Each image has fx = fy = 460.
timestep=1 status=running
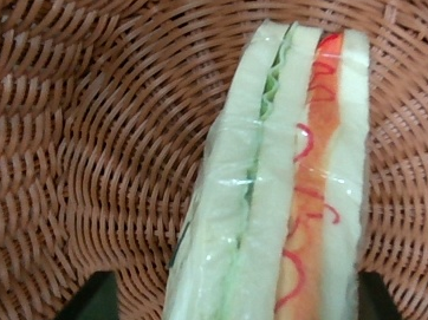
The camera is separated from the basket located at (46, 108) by 8.6in.
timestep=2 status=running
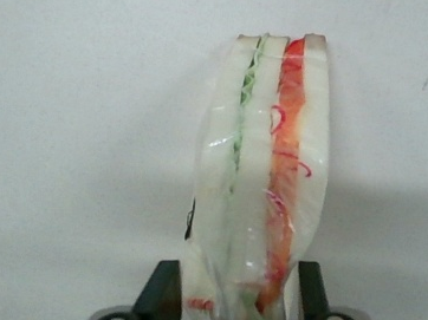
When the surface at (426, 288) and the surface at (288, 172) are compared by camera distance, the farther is the surface at (426, 288).
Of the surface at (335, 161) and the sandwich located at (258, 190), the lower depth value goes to the sandwich located at (258, 190).
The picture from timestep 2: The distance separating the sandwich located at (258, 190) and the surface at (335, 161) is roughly 3.9in.
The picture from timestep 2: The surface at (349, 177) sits 9.4in from the camera.
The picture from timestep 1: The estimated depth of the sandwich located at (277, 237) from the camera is 5.1in.
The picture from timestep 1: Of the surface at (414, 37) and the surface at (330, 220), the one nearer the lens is the surface at (330, 220).
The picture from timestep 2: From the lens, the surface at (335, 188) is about 9.4in away.
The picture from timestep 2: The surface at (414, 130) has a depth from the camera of 9.2in.
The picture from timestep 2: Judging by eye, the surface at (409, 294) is 9.6in from the camera.
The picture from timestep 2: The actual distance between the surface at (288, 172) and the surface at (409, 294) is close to 5.6in.
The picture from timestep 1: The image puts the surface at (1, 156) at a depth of 8.3in.
